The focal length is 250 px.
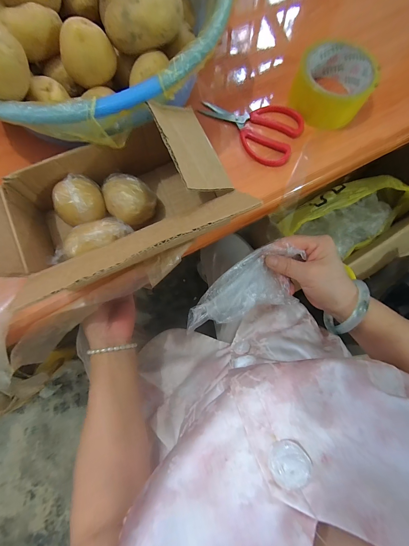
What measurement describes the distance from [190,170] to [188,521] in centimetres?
26.7

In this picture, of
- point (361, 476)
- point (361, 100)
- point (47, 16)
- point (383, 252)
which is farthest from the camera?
point (383, 252)

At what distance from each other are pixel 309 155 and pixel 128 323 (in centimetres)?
34.6

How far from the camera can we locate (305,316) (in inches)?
17.23

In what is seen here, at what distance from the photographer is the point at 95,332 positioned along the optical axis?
34.5cm

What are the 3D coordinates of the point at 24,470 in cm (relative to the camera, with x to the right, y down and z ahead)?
(-61.2, 67.3, 86.2)

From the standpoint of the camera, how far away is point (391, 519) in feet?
0.475

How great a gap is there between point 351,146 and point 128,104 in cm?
30.1

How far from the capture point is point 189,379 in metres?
0.400

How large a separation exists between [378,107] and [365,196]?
0.646 feet

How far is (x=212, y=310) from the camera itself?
0.271 meters

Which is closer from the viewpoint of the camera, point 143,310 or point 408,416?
point 408,416

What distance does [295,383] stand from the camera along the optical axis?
0.706 feet

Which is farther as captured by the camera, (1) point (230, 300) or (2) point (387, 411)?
(1) point (230, 300)

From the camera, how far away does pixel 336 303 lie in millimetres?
288

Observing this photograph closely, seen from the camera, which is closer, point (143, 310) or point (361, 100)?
point (361, 100)

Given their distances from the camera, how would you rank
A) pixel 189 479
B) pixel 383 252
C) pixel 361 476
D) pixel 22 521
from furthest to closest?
pixel 22 521
pixel 383 252
pixel 189 479
pixel 361 476

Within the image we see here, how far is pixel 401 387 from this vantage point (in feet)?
0.681

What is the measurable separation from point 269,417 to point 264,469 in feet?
0.113

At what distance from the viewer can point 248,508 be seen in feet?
0.581

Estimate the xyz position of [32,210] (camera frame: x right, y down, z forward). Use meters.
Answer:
(-0.196, -0.071, 0.287)

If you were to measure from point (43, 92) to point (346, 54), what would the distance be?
37.8 cm

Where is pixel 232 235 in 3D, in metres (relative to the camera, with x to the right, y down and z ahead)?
(0.057, -0.076, 0.517)
